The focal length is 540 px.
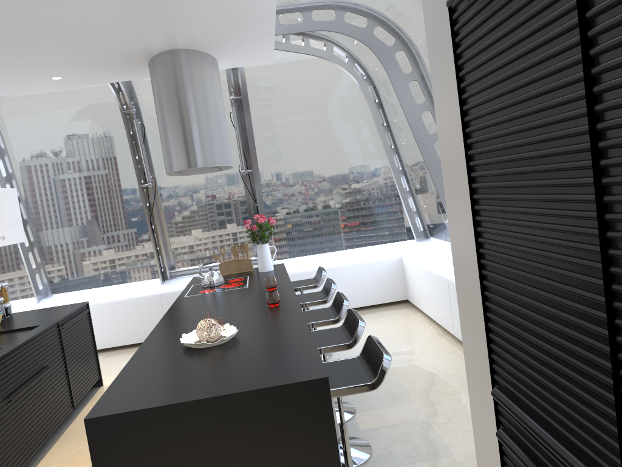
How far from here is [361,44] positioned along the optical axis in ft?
18.9

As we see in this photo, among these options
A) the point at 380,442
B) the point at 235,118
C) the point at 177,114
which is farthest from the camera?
the point at 235,118

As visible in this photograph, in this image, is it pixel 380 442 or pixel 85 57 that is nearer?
pixel 380 442

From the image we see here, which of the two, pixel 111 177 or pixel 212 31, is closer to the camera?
pixel 212 31

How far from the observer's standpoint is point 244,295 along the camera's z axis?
441 cm

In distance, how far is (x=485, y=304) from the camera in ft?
5.07

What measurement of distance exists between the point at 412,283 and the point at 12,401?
4.41 m

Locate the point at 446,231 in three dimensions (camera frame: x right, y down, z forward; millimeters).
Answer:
(1627, -18, 6483)

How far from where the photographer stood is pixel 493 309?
1511 millimetres

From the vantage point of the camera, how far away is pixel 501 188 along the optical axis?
1.34 m

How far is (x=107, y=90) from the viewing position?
20.0 feet

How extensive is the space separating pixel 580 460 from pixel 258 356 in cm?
179

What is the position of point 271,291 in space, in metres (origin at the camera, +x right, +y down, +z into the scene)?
(-0.28, 0.42, 3.87)

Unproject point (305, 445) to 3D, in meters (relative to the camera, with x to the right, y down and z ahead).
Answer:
(-0.02, 0.89, 2.28)

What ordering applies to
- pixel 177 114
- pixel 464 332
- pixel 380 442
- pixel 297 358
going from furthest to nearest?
pixel 177 114 > pixel 380 442 > pixel 297 358 > pixel 464 332

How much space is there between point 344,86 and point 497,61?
17.9ft

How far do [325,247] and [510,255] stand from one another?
595 cm

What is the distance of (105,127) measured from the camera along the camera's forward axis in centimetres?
637

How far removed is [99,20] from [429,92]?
2847mm

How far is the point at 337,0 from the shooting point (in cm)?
475

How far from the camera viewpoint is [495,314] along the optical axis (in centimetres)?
150

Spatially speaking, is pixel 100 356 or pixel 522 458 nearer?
pixel 522 458

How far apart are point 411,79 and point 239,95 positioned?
7.57 ft
